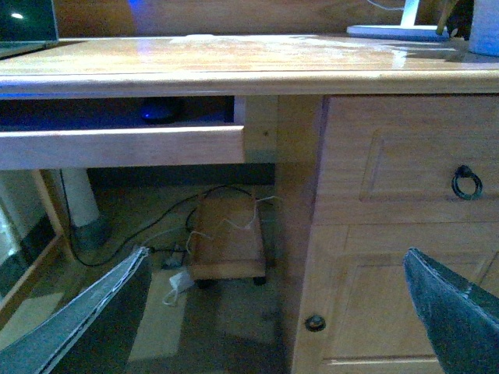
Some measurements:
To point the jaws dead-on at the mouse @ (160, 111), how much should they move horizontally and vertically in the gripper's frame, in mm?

Left by 113 mm and down by 32 mm.

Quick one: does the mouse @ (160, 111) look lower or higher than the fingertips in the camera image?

Higher.

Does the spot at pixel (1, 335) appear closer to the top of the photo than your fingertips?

No.

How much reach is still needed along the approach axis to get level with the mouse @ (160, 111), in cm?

28.3 cm.

